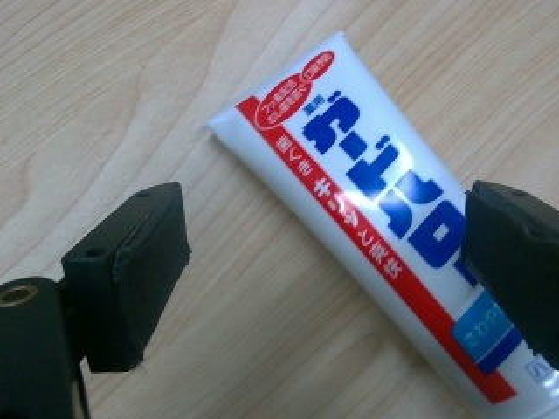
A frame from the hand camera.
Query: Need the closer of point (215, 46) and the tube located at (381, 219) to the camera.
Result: The tube located at (381, 219)
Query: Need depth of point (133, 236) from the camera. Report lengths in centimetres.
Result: About 7.7 cm
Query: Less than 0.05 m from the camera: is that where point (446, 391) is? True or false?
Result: False
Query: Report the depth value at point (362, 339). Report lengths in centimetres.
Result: About 12.8 cm
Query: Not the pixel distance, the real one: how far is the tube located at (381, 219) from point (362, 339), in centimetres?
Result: About 4.6 cm
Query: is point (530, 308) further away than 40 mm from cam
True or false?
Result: True
